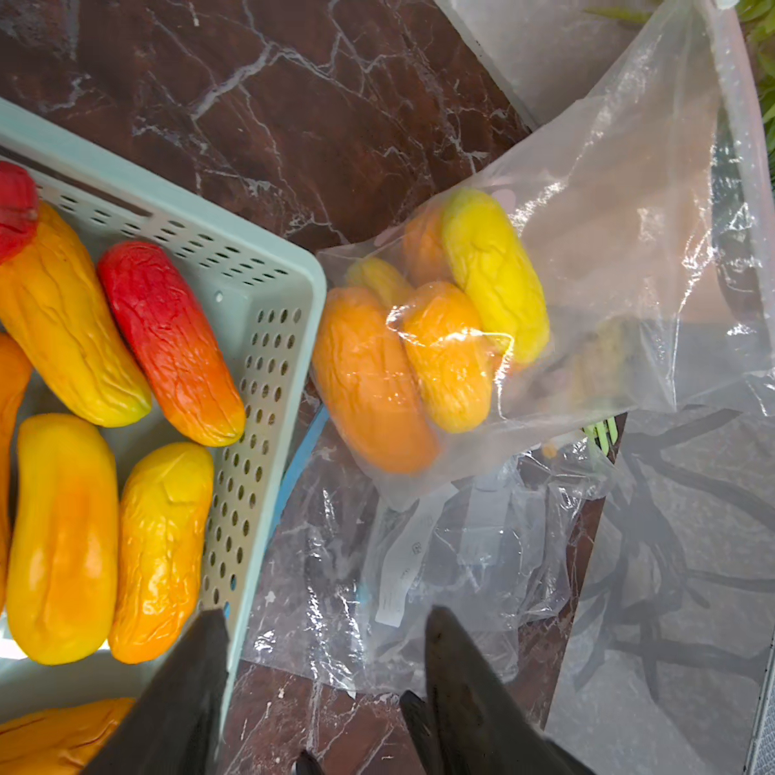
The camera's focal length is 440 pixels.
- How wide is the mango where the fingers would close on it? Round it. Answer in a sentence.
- The mango is approximately 4 centimeters in width.
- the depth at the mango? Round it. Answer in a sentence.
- The mango sits 24 centimeters from the camera.
